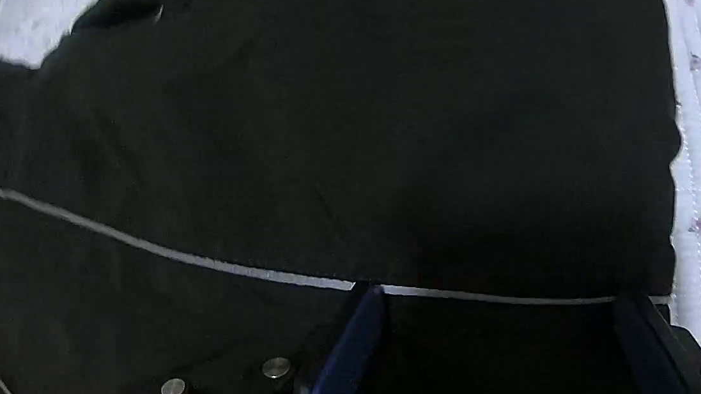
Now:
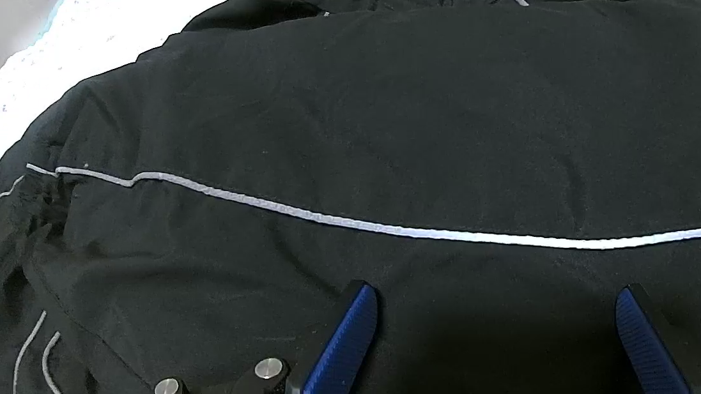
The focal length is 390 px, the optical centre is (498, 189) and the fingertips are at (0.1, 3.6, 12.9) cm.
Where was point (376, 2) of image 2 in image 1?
out of view
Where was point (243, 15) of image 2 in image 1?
[103, 18]
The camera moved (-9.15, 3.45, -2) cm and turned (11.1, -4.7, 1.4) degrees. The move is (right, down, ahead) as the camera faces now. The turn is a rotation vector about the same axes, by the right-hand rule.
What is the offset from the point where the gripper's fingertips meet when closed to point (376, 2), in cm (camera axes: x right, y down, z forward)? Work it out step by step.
Match in image 1: out of view, so can't triangulate
Depth ≈ 19.9 cm
Right of the camera ≈ -7.0 cm
Down from the camera ≈ -10.8 cm
From the fingertips = (right, down, depth) - fingertips = (-7.0, -10.8, 19.9) - (0.1, 3.6, 12.9) = (-7.1, -14.4, 7.0) cm
Between the fingers? no
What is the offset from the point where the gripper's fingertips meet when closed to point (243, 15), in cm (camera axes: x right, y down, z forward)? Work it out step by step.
Match in image 1: (103, 18)
Lens distortion: too large to triangulate
Depth ≈ 19.2 cm
Right of the camera ≈ -16.3 cm
Down from the camera ≈ -11.2 cm
From the fingertips = (right, down, depth) - fingertips = (-16.3, -11.2, 19.2) - (0.1, 3.6, 12.9) = (-16.4, -14.8, 6.3) cm
Between the fingers? no
